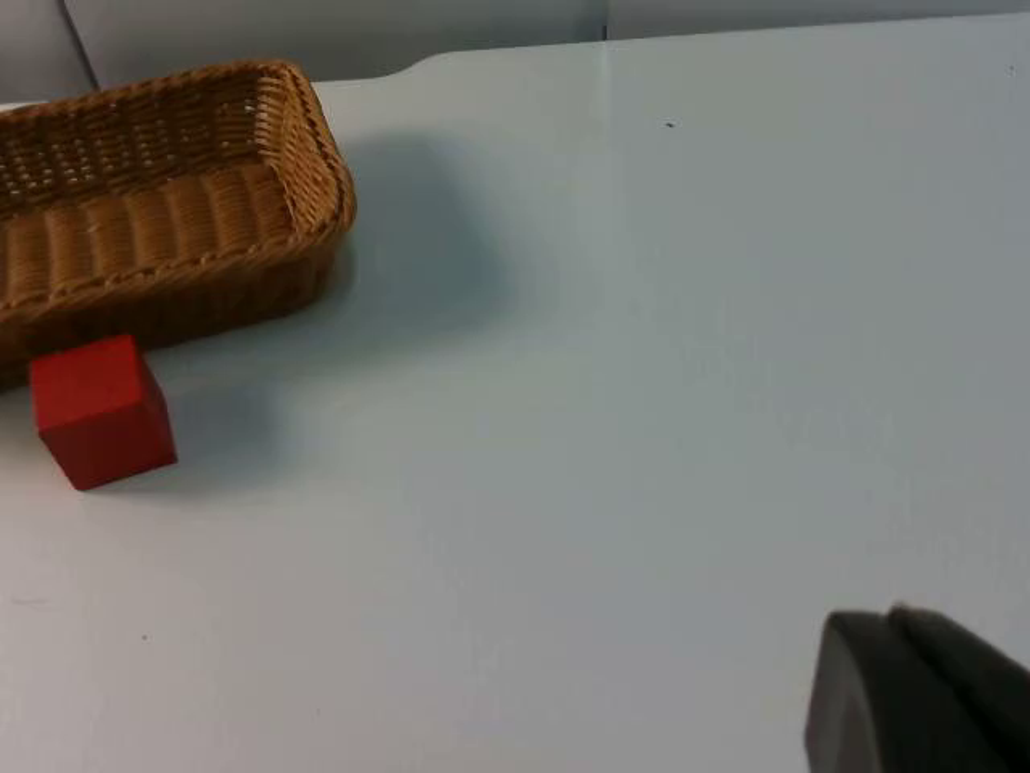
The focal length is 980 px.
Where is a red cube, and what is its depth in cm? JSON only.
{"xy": [102, 411], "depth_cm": 45.8}
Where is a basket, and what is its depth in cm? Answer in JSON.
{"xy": [177, 208], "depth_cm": 63.3}
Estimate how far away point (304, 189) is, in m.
0.60
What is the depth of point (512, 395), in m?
0.52
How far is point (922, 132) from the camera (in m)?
0.65
